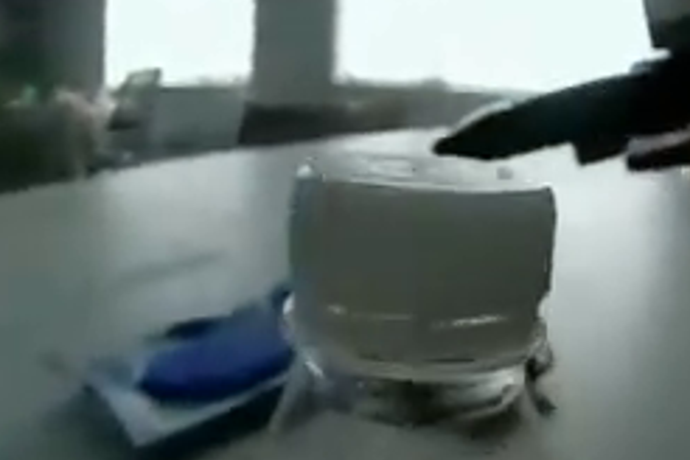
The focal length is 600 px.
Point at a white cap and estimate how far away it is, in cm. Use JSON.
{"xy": [419, 253], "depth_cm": 7.0}
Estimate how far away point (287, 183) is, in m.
0.981
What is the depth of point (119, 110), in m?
2.806
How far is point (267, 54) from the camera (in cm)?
308.5
